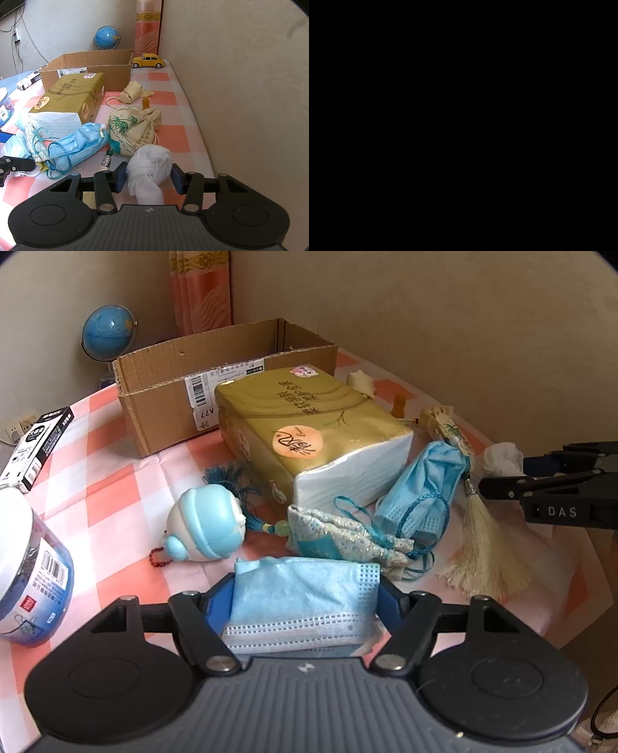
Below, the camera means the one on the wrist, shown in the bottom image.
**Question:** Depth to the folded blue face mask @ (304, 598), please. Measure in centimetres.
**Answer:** approx. 12.5 cm

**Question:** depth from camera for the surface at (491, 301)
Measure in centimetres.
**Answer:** approx. 20.3 cm

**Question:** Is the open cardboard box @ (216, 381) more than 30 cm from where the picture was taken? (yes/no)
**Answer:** no

